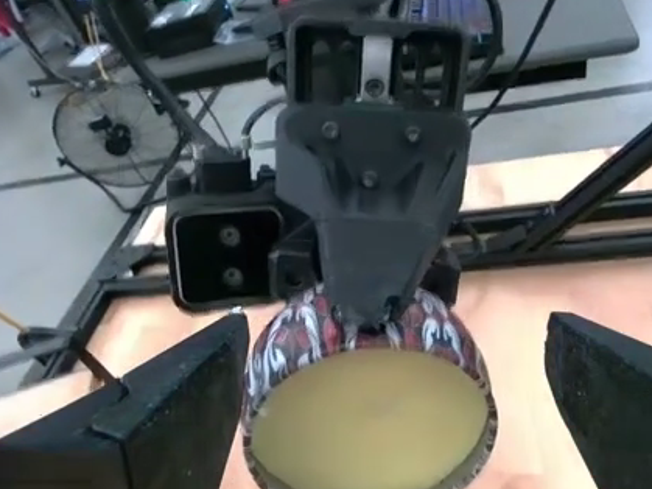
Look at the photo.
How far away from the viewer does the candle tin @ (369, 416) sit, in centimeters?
11.4 cm
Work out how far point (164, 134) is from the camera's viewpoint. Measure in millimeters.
2378 mm
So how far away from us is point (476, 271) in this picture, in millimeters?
503 mm
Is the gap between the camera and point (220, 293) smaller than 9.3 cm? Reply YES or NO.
NO
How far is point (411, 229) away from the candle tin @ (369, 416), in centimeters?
4.4 cm
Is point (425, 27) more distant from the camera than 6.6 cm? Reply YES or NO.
YES
